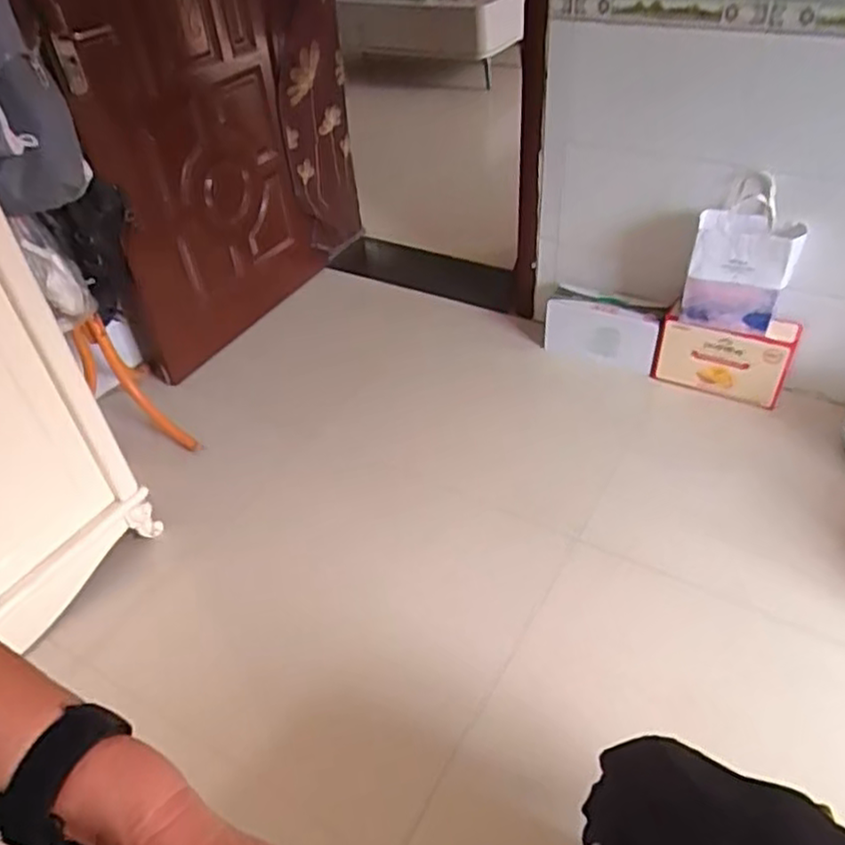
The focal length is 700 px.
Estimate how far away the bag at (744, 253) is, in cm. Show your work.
Opposite edges: (764, 171), (729, 330)
Physical size ≈ 41.2 cm
Size in the image = √((764 − 729)² + (330 − 171)²) = 163 px
Depth = focal length × physical size / size in the image = 700 × 41.2 / 163 = 176.9 cm
